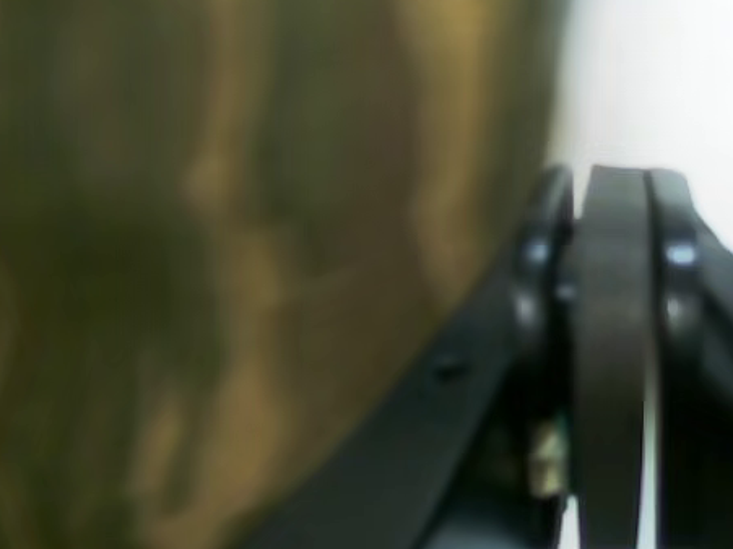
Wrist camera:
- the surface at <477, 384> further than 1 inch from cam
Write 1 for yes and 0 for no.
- 1
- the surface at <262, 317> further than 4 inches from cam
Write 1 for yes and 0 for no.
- 1
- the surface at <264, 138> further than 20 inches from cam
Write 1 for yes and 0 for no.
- 0
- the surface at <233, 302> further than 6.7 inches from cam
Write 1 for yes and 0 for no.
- 1
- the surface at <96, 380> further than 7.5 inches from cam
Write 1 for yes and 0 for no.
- 1
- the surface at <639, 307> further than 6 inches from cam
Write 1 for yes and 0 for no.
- 0
